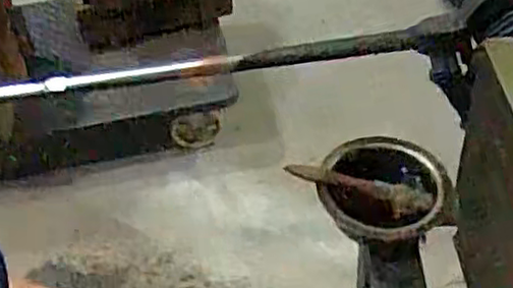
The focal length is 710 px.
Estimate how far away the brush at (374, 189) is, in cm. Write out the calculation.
Edges: (288, 164), (428, 211)
True size across the view ≈ 15.3 cm
Size in the image = √((428 − 288)² + (211 − 164)²) = 148 px
Distance from the camera = focal length × true size / size in the image = 710 × 15.3 / 148 = 73.4 cm
